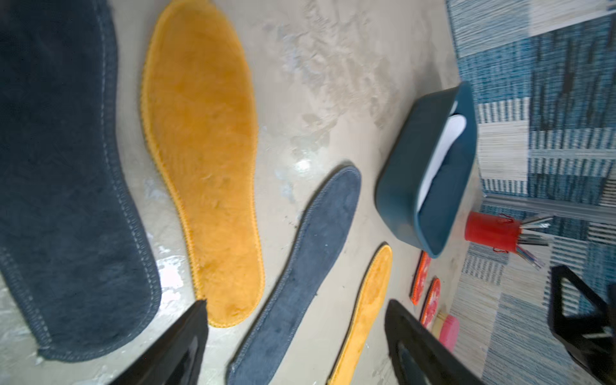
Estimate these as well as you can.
- the teal storage box @ column 424, row 129 offset from gripper (L/R): Right: 18 cm.
- Cam-frame gripper up/down to face the teal storage box @ column 424, row 129: Up.
- gripper advance to level with the felty grey insole @ column 78, row 266: 3 cm.
- the teal storage box @ column 424, row 129 depth along approach from the jaw tips: 25 cm.
